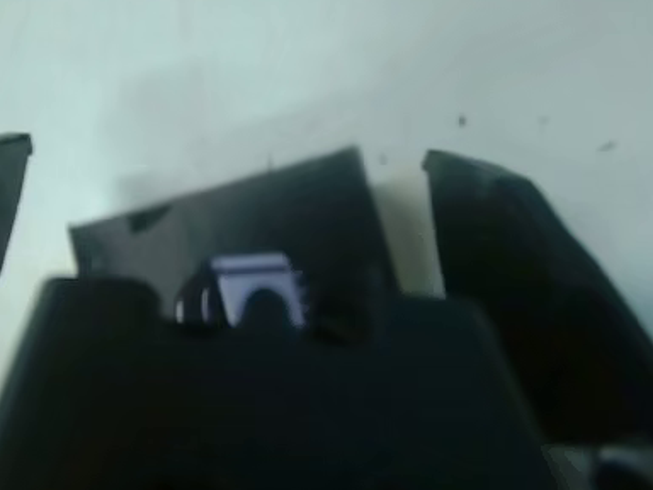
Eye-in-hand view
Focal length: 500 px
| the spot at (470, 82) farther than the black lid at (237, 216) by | 3.0 cm. |
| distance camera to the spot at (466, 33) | 13.9 cm. |
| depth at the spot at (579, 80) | 13.6 cm. |
